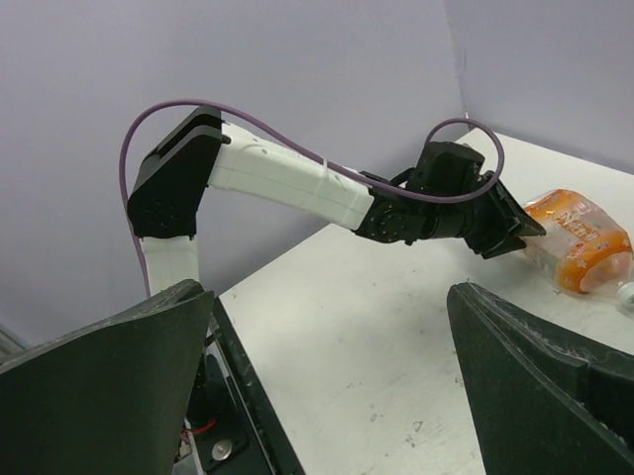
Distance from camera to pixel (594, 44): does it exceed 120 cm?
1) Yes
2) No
2)
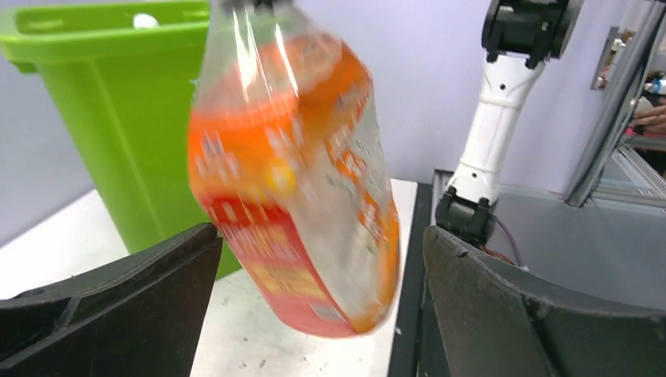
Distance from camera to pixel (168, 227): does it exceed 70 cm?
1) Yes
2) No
2)
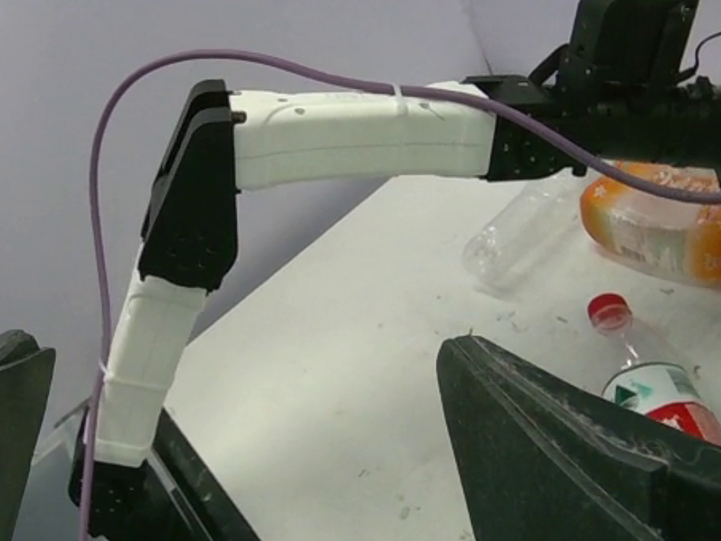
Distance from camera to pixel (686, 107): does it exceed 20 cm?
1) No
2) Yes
2)
